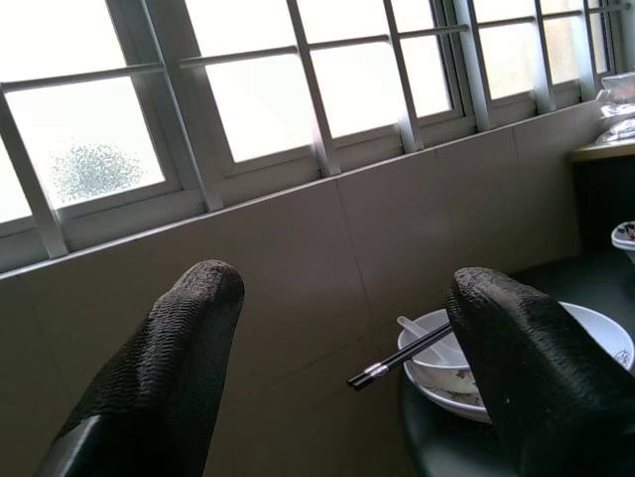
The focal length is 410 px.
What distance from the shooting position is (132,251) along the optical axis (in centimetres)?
44.6

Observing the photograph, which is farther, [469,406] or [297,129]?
[297,129]

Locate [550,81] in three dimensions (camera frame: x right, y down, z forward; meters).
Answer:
(0.505, -0.346, 0.874)

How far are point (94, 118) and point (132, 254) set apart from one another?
20.1 cm

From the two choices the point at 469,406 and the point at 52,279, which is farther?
the point at 52,279

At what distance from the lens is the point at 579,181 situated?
32.30 inches

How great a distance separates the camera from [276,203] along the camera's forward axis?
524 millimetres

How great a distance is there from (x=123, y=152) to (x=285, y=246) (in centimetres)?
24.8

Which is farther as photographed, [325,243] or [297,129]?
[297,129]

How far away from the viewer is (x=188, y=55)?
54.6 cm

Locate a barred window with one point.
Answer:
(299, 89)

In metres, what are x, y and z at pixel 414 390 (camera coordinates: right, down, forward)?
(0.106, 0.171, 0.454)

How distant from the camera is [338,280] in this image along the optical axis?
576 mm

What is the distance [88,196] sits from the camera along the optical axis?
1.676 ft

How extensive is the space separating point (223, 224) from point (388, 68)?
16.55 inches

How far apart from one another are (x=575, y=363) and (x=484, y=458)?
1.128 feet

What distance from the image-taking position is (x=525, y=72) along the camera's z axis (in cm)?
88.5

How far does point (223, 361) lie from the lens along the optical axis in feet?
0.293
